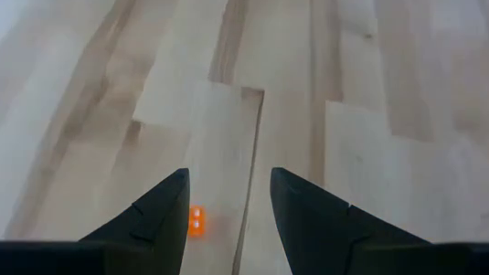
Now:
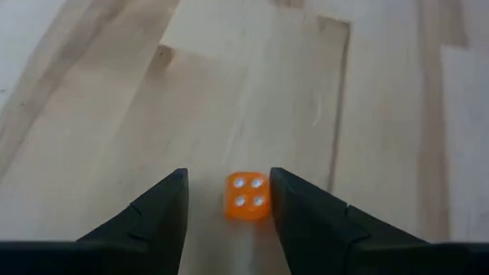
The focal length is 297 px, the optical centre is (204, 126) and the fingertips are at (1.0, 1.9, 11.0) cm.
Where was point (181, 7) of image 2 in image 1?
[145, 90]
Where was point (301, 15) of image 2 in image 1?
[229, 88]
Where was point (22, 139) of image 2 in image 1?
[43, 195]
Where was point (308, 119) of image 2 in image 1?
[232, 166]
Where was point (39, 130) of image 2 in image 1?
[54, 188]
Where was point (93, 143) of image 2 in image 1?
[91, 194]
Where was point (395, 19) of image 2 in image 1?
[294, 84]
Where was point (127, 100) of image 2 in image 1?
[111, 162]
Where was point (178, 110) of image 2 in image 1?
[146, 166]
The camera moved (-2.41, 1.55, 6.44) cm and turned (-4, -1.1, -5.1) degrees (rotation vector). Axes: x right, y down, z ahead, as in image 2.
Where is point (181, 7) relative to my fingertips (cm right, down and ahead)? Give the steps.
In image 1: (145, 90)
Lens distortion: small
Corrected for the turn = (145, 90) rotated by (4, 1.1, 5.1) degrees = (155, 64)
Shift in y = 64 - 7 = 57 px
Pixels from centre = 64 - 126 = -62 px
Depth = (focal length × move down - pixels from centre × move ahead) / shift = (297 × 1.55 - (-62) × 6.44) / 57 = (460.35 - (-399.28)) / 57 = 859.63 / 57 = 15.1 cm
Right of the camera = (x - centre x) × depth / focal length = (181 - 204) × 15.1 / 297 = -1.2 cm
Down from the camera = (y - centre y) × depth / focal length = (7 - 126) × 15.1 / 297 = -6.1 cm
Offset = (right, down, depth) - fingertips = (-1.2, -6.1, 15.1) - (1.0, 1.9, 11.0) = (-2.2, -8.0, 4.1) cm
If I closed now, would that point be between the fingertips? no
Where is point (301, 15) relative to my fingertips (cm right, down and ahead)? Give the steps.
In image 1: (229, 88)
Lens distortion: small
Corrected for the turn = (229, 88) rotated by (4, 1.1, 5.1) degrees = (239, 69)
Shift in x = 239 - 301 = -62 px
Pixels from centre = 239 - 204 = 35 px
Depth = (focal length × move right - pixels from centre × move ahead) / shift = (297 × (-2.41) - 35 × 6.44) / (-62) = (-715.77 - 225.4) / (-62) = -941.17 / (-62) = 15.2 cm
Right of the camera = (x - centre x) × depth / focal length = (301 - 204) × 15.2 / 297 = 5.0 cm
Down from the camera = (y - centre y) × depth / focal length = (15 - 126) × 15.2 / 297 = -5.7 cm
Offset = (right, down, depth) - fingertips = (5.0, -5.7, 15.2) - (1.0, 1.9, 11.0) = (4.0, -7.6, 4.2) cm
If I closed now, would that point be between the fingertips? no
